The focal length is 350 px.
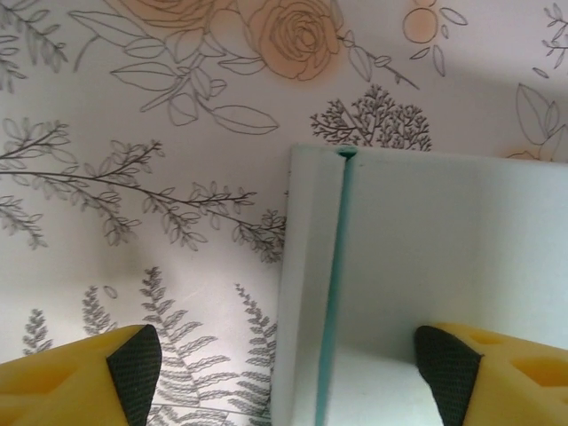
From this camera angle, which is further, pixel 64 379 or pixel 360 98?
pixel 360 98

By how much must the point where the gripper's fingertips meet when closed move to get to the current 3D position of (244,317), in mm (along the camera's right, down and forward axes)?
(-17, 3, 30)

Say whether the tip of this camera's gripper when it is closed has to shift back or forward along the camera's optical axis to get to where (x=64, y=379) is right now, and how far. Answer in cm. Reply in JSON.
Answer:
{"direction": "back", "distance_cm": 2.4}

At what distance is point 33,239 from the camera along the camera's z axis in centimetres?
10.3

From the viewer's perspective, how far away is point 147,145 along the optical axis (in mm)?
105

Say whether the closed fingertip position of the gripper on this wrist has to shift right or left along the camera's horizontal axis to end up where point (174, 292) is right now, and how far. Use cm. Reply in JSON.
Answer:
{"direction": "left", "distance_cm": 4.0}

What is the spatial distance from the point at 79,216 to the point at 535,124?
0.17 metres

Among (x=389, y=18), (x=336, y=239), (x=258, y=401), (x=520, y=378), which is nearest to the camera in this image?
(x=520, y=378)

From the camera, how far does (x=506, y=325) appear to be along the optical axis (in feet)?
0.33

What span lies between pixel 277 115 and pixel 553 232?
88 mm

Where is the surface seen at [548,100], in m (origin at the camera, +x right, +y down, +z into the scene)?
(0.100, -0.043, 0.131)

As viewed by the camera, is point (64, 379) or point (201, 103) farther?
point (201, 103)

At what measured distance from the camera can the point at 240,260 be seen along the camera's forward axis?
0.389ft

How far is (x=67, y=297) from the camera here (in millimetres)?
109

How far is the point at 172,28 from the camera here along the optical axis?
0.326 feet

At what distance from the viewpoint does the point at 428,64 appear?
0.12 metres

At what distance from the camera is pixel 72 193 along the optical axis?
0.10m

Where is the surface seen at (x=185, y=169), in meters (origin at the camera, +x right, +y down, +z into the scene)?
(-0.032, -0.014, 0.108)

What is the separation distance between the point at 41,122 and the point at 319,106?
3.25 inches

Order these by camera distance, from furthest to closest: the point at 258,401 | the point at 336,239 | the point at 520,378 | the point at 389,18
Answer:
the point at 258,401 > the point at 389,18 > the point at 336,239 > the point at 520,378

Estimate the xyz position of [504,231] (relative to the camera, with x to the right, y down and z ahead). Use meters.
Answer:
(0.059, 0.005, 0.092)

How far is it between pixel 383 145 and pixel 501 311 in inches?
2.49

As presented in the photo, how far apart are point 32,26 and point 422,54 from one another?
0.384 feet

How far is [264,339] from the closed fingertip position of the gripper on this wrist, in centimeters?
3.7

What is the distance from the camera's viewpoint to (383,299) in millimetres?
93

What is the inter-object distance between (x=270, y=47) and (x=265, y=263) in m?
0.07
